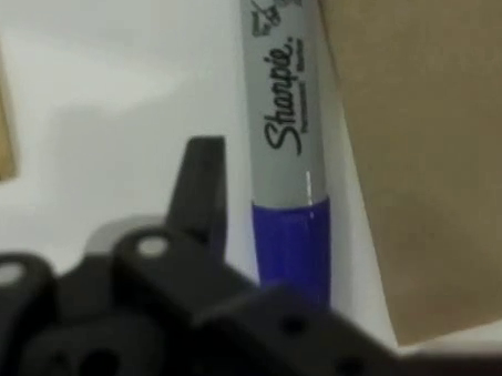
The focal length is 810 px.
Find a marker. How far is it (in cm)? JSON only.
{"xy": [290, 246], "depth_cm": 23.4}
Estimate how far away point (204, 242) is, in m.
0.125
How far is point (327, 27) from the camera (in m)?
0.234
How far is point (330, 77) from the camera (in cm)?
23.9
